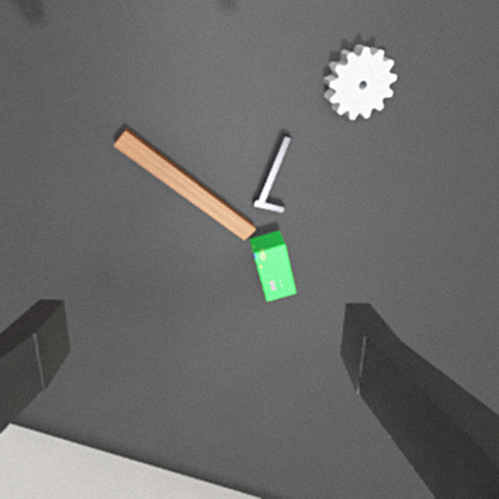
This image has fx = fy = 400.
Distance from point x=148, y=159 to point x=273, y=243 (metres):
0.13
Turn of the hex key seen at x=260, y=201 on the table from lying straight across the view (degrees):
70
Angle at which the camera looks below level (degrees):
54
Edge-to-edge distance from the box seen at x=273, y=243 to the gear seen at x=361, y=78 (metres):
0.11
